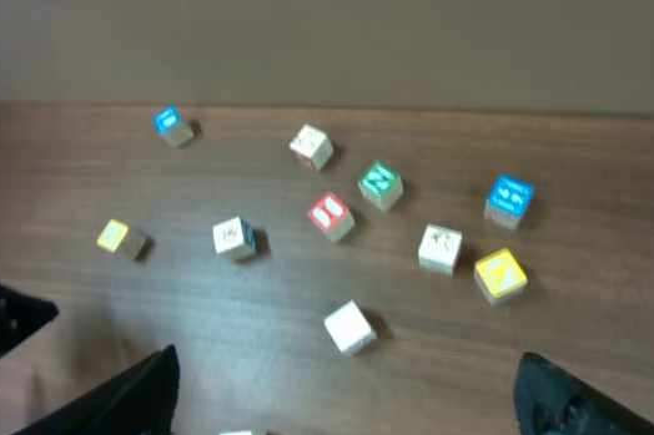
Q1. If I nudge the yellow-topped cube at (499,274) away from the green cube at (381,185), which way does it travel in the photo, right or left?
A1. Right

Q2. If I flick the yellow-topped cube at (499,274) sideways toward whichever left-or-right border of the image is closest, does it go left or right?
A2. Right

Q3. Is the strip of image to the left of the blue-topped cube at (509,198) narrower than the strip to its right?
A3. No

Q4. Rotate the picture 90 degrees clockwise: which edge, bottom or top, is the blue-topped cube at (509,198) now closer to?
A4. Bottom

